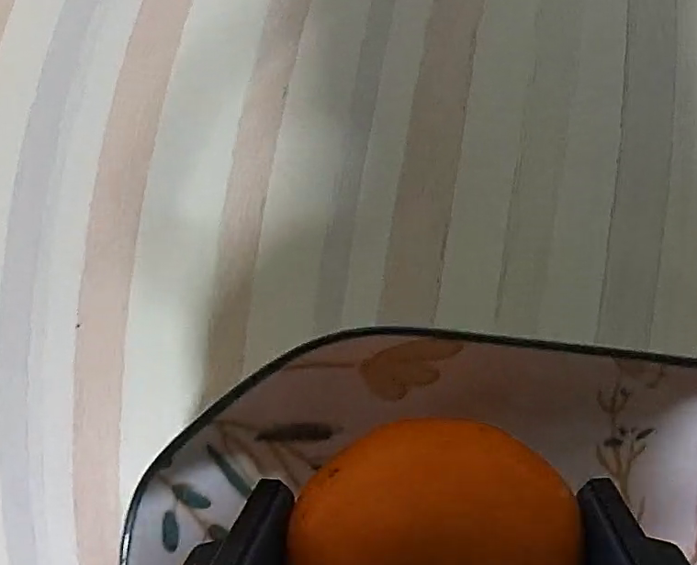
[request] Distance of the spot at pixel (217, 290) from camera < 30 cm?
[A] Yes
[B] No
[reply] [A] Yes
